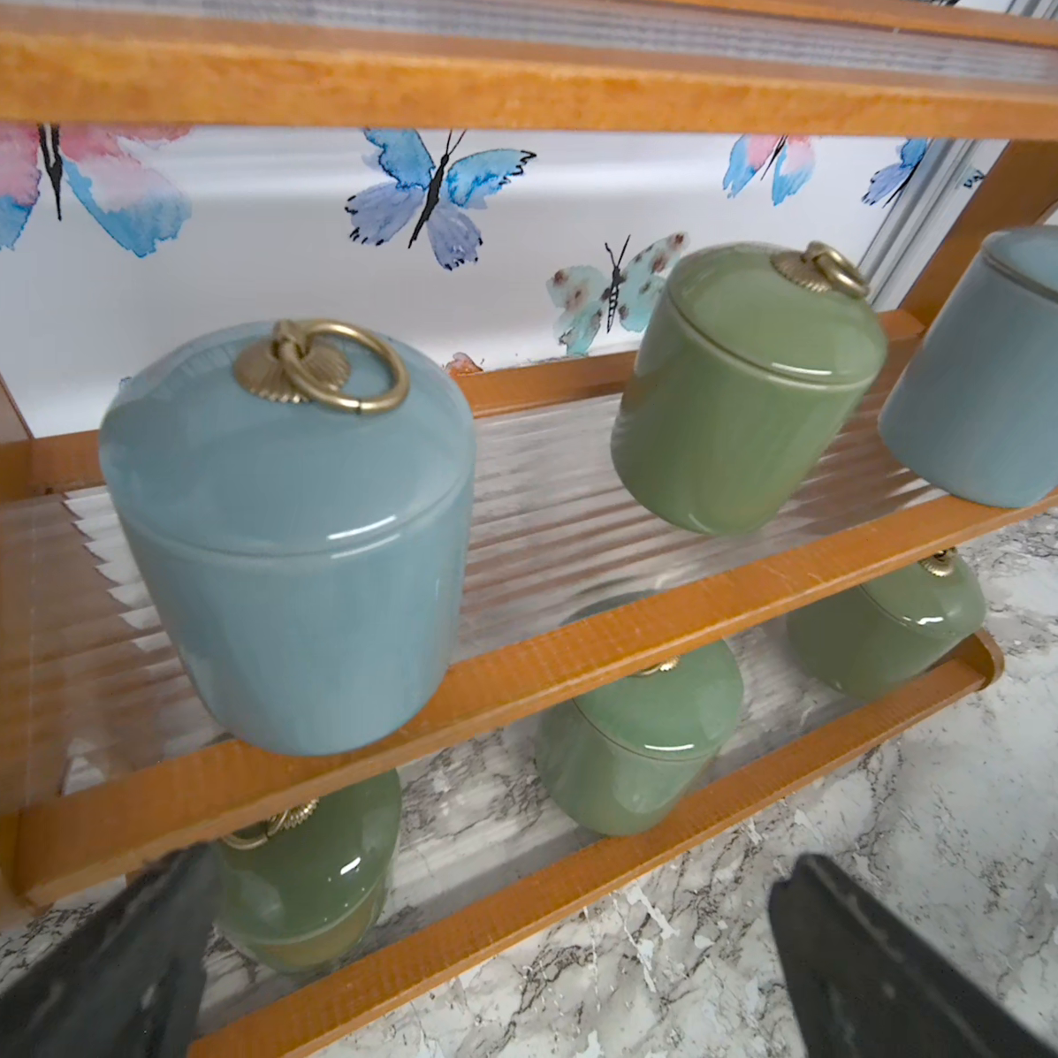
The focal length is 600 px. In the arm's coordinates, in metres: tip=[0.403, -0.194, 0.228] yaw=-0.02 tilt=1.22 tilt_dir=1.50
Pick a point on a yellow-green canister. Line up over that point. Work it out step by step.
Yellow-green canister: at (308, 864)
Spot straight below the gripper: (415, 1028)
Error right in the picture ≈ -0.044 m
Error up in the picture ≈ 0.030 m
Picture right, in the arm's axes = (cos(yaw), sin(yaw)) = (cos(-0.02), sin(-0.02)) = (1.000, -0.020)
Picture up, in the arm's axes = (-sin(yaw), cos(yaw)) = (0.020, 1.000)
Move = error right × picture right + error up × picture up = -0.044 × (1.000, -0.020) + 0.030 × (0.020, 1.000) = (-0.043, 0.031) m
Goal = tip + move = (0.403, -0.194) + (-0.043, 0.031) = (0.360, -0.163) m
Distance to move = √((-0.043)² + 0.031²) = 0.053 m
Lined up before moving (within 0.02 m)? 0.053 ≥ 0.02, so no
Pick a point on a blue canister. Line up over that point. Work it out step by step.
Blue canister: at (290, 441)
Spot straight below the gripper: (415, 1028)
Error right in the picture ≈ -0.041 m
Error up in the picture ≈ 0.056 m
Picture right, in the arm's axes = (cos(yaw), sin(yaw)) = (cos(-0.02), sin(-0.02)) = (1.000, -0.020)
Picture up, in the arm's axes = (-sin(yaw), cos(yaw)) = (0.020, 1.000)
Move = error right × picture right + error up × picture up = -0.041 × (1.000, -0.020) + 0.056 × (0.020, 1.000) = (-0.040, 0.057) m
Goal = tip + move = (0.403, -0.194) + (-0.040, 0.057) = (0.363, -0.137) m
Distance to move = √((-0.040)² + 0.057²) = 0.070 m
Lined up before moving (within 0.02 m)? 0.070 ≥ 0.02, so no
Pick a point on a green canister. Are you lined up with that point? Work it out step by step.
Green canister: at (761, 356)
Spot straight below the gripper: (415, 1028)
Error right in the picture ≈ 0.080 m
Error up in the picture ≈ 0.133 m
Picture right, in the arm's axes = (cos(yaw), sin(yaw)) = (cos(-0.02), sin(-0.02)) = (1.000, -0.020)
Picture up, in the arm's axes = (-sin(yaw), cos(yaw)) = (0.020, 1.000)
Move = error right × picture right + error up × picture up = 0.080 × (1.000, -0.020) + 0.133 × (0.020, 1.000) = (0.083, 0.131) m
Goal = tip + move = (0.403, -0.194) + (0.083, 0.131) = (0.486, -0.063) m
Distance to move = √(0.083² + 0.131²) = 0.155 m
Lined up (within 0.02 m)? 0.155 ≥ 0.02, so no
